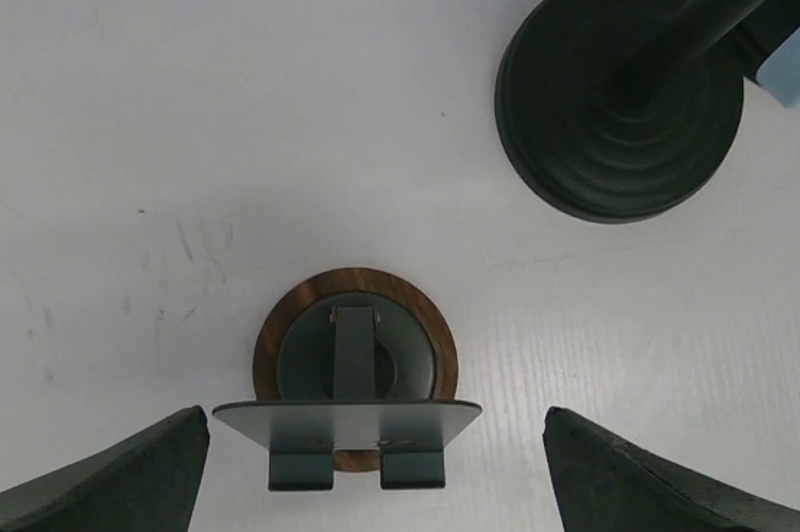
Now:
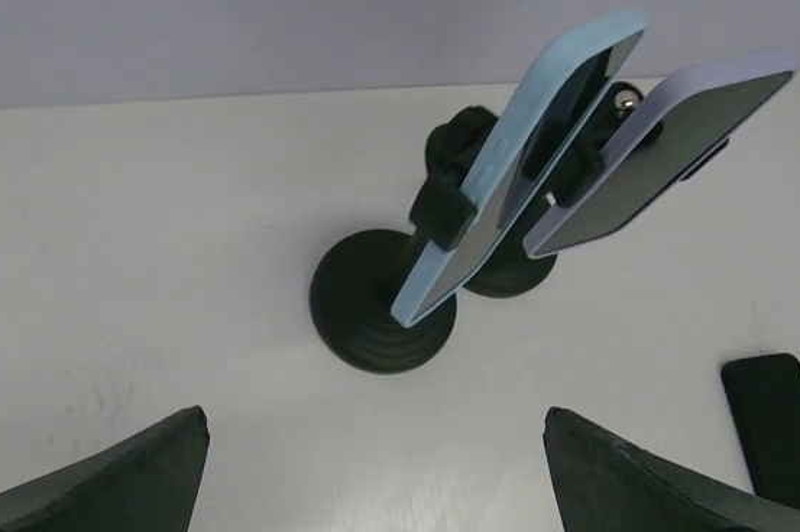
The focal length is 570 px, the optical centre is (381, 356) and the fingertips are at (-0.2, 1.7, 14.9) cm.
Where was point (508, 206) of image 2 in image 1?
out of view
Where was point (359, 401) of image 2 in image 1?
[562, 264]
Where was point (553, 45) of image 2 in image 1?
out of view
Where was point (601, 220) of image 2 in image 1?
out of view
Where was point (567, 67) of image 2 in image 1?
out of view
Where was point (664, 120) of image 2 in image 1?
out of view
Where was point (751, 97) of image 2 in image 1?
out of view
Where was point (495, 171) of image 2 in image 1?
out of view
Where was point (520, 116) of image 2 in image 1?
out of view
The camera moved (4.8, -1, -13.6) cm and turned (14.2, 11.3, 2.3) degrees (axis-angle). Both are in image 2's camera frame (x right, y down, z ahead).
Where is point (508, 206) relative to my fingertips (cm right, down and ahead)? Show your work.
Same point in image 1: out of view, so can't triangulate
Depth ≈ 25.2 cm
Right of the camera = (x - centre x) · depth / focal length = (508 - 381) · 25.2 / 570 = 5.6 cm
Down from the camera = (y - centre y) · depth / focal length = (206 - 356) · 25.2 / 570 = -6.6 cm
Offset = (right, down, depth) - fingertips = (5.6, -6.6, 25.2) - (-0.2, 1.7, 14.9) = (5.8, -8.3, 10.3) cm
Between the fingers? no
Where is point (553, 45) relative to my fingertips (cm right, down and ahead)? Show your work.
Same point in image 1: out of view, so can't triangulate
Depth ≈ 17.6 cm
Right of the camera = (x - centre x) · depth / focal length = (553 - 381) · 17.6 / 570 = 5.3 cm
Down from the camera = (y - centre y) · depth / focal length = (45 - 356) · 17.6 / 570 = -9.6 cm
Offset = (right, down, depth) - fingertips = (5.3, -9.6, 17.6) - (-0.2, 1.7, 14.9) = (5.5, -11.3, 2.7) cm
Between the fingers? no
